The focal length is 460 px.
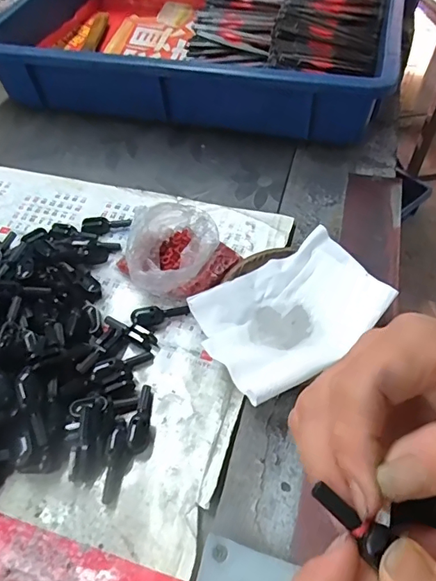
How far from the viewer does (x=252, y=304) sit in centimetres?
34.3

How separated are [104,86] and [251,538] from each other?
1.395 feet

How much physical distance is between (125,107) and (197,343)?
29.4 cm

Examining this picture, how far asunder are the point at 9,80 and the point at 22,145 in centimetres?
7.4

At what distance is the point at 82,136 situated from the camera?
498 millimetres

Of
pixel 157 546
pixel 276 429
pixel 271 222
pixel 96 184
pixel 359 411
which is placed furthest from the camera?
pixel 96 184

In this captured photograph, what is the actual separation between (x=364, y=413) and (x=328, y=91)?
314 mm

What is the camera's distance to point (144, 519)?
27.3cm

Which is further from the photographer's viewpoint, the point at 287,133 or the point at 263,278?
the point at 287,133

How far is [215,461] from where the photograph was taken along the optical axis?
28.6 cm

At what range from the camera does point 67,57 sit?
444 mm

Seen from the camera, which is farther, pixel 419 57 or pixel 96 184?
pixel 419 57

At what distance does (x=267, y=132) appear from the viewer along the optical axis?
18.12 inches

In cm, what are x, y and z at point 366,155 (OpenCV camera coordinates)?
(14.7, -13.4, 44.9)

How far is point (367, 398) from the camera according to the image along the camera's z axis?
0.543ft

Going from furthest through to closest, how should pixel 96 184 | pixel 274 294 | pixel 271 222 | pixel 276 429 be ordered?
1. pixel 96 184
2. pixel 271 222
3. pixel 274 294
4. pixel 276 429

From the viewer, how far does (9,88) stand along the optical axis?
51.1cm

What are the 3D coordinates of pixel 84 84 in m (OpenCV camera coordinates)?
(-0.139, -0.215, 0.472)

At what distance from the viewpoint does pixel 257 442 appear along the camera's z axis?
0.295 meters

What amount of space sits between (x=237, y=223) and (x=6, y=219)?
0.705 ft

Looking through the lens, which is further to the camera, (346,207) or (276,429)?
(346,207)

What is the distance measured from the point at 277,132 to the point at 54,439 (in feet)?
1.117

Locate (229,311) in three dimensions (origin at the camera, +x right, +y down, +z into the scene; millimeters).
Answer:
(8, 15, 334)
